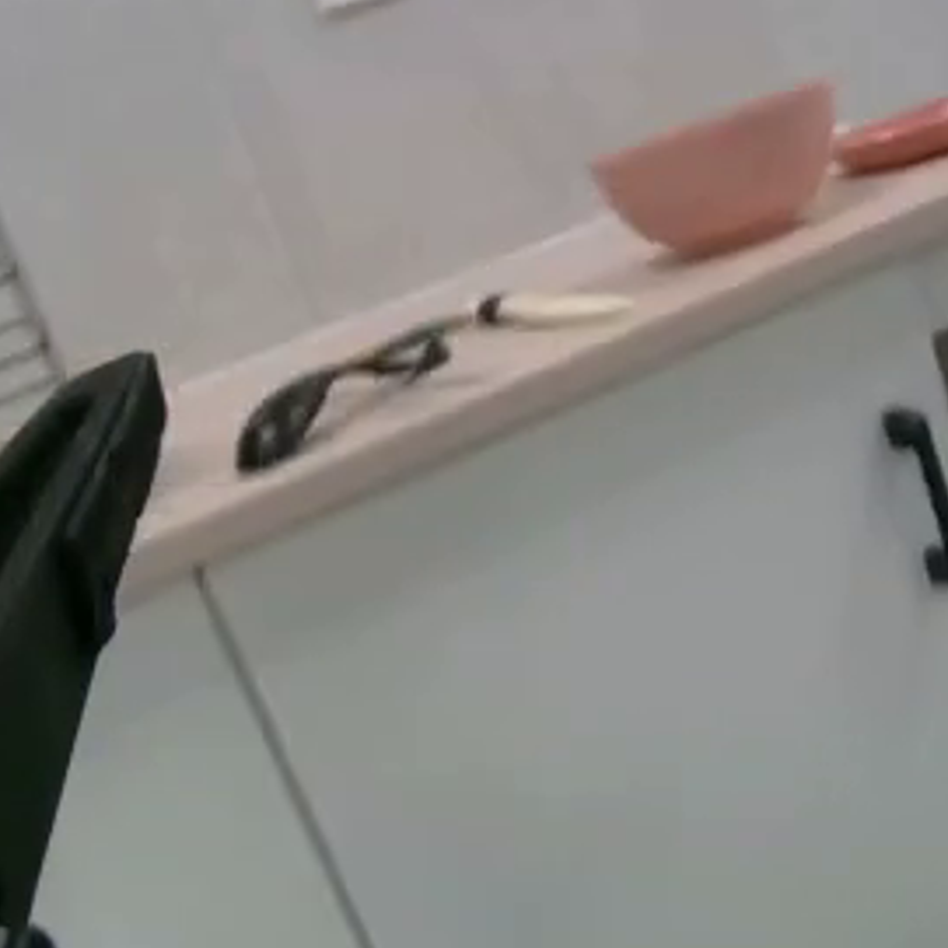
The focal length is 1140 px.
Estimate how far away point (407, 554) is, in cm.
52.7
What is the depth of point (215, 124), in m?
1.05
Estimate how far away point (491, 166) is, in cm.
114.6
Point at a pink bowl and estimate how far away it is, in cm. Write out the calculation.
Pixel: (711, 183)
Opposite edges: (625, 220), (831, 143)
Size in the image = √((831 − 625)² + (220 − 143)²) = 220 px
Actual size ≈ 12.7 cm
Distance from the camera = focal length × actual size ÷ size in the image = 1140 × 12.7 ÷ 220 = 65.8 cm
